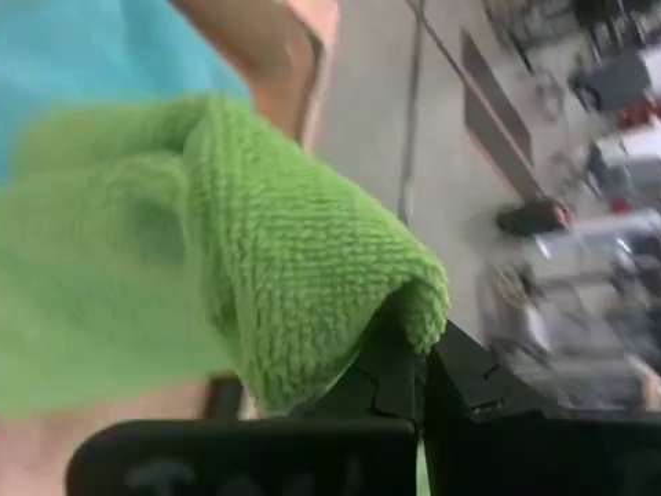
foreground pick, point <506, 436> vs point <563, 128>: point <506, 436>
camera depth of point <526, 331> (m): 2.90
point <568, 145> depth (m): 4.93
